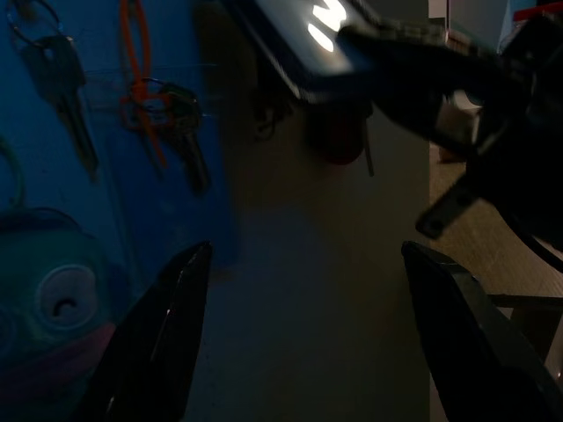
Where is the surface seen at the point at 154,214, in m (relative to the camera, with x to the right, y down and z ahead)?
(-0.071, 0.002, 0.193)

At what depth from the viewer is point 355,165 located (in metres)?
0.305

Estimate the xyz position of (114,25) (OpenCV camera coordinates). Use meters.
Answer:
(-0.080, -0.088, 0.165)

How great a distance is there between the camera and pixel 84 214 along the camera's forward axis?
171mm

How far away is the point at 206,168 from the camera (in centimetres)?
20.8

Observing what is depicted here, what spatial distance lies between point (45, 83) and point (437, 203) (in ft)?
0.631

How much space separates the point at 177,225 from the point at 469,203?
0.513ft

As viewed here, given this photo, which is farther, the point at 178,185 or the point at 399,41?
the point at 178,185

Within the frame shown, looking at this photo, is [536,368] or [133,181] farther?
[133,181]

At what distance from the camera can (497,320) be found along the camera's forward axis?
69 mm

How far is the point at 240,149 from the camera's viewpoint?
22.4 cm

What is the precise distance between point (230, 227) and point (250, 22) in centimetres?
12.1

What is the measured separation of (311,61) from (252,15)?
0.036 metres

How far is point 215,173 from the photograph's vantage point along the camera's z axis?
0.697 ft

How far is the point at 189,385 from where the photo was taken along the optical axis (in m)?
0.085

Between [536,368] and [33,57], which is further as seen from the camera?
[33,57]

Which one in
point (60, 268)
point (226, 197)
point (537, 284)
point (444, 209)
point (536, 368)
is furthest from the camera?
point (537, 284)

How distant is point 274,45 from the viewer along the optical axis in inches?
5.90

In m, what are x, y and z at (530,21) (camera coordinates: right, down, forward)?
(0.105, -0.081, 0.148)

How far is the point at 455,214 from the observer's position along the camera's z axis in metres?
0.177

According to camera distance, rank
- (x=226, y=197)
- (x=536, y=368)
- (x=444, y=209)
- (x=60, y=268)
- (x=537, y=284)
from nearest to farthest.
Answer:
1. (x=536, y=368)
2. (x=60, y=268)
3. (x=444, y=209)
4. (x=226, y=197)
5. (x=537, y=284)

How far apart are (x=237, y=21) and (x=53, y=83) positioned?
8.7cm

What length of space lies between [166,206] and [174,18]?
0.328 ft
